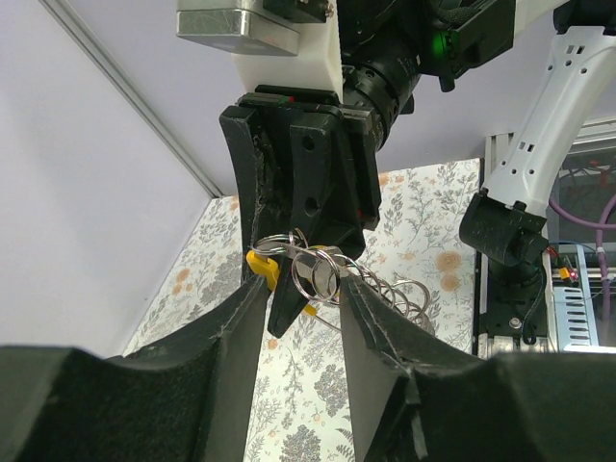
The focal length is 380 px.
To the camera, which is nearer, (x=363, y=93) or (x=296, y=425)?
(x=363, y=93)

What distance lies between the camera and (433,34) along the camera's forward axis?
240 millimetres

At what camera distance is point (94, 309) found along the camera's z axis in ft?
2.587

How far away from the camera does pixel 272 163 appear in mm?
208

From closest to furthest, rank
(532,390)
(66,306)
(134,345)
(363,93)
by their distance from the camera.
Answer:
(532,390), (363,93), (66,306), (134,345)

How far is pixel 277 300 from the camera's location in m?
0.203

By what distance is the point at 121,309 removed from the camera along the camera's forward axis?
841 mm

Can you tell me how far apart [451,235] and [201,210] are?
70.7cm

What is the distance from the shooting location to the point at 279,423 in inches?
21.47

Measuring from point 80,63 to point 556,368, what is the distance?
39.25 inches

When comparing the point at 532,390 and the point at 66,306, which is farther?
the point at 66,306

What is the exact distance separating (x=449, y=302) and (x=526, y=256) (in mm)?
149

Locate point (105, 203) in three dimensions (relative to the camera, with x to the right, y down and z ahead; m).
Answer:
(-0.455, -0.073, 0.824)

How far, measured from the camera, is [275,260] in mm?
198

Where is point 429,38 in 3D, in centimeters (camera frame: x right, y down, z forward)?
(7.8, -13.0, 24.4)

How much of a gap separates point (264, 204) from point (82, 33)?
2.755ft

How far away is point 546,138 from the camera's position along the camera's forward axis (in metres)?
0.399

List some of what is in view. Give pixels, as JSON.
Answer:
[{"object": "split ring", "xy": [314, 273]}]
